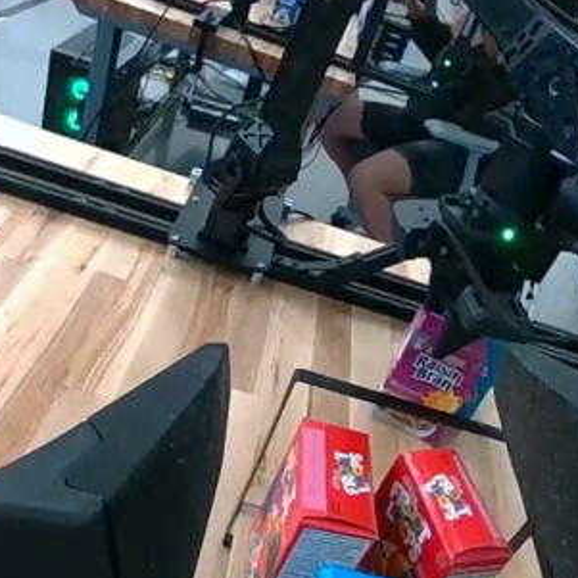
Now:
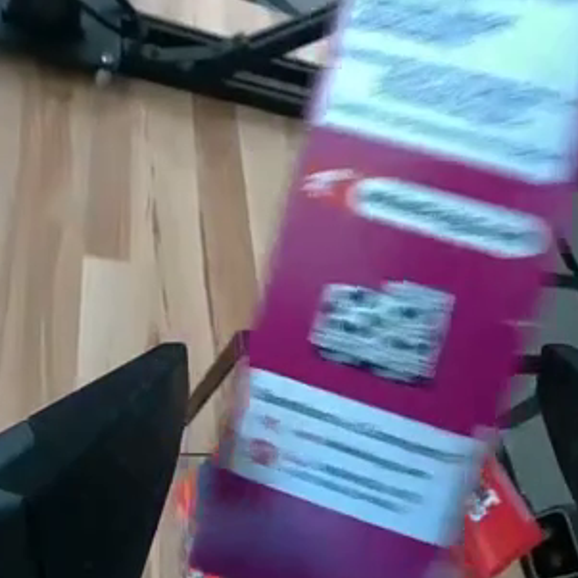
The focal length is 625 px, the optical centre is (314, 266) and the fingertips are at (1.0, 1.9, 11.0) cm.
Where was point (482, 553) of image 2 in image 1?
[454, 540]
